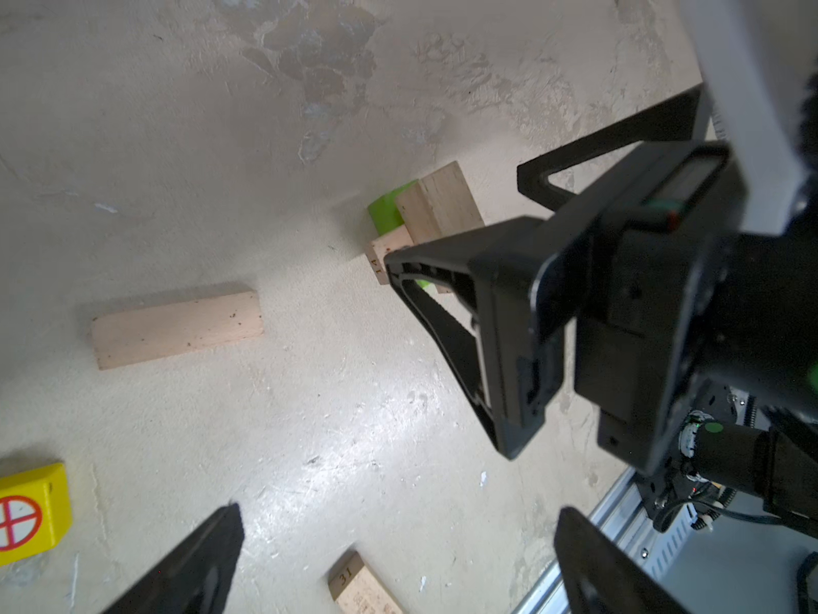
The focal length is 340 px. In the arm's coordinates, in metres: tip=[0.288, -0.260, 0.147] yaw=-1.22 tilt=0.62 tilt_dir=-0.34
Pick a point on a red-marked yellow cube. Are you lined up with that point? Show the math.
Red-marked yellow cube: pixel (14, 514)
Spot straight below the gripper: (305, 382)
Gap right in the image ≈ -0.125 m
Gap up in the image ≈ -0.035 m
Image right, in the arm's axes = (cos(yaw), sin(yaw)) = (cos(-1.22), sin(-1.22)) = (0.344, -0.939)
Image up, in the arm's axes = (-sin(yaw), cos(yaw)) = (0.939, 0.344)
Move = gap right * image right + gap up * image up = -0.125 * (0.344, -0.939) + (-0.035) * (0.939, 0.344) = (-0.076, 0.105) m
Goal = tip + move = (0.288, -0.260) + (-0.076, 0.105) = (0.212, -0.155) m
Length of the move = sqrt((-0.076)^2 + 0.105^2) = 0.130 m
Lined up (within 0.02 m)? 0.130 >= 0.02, so no
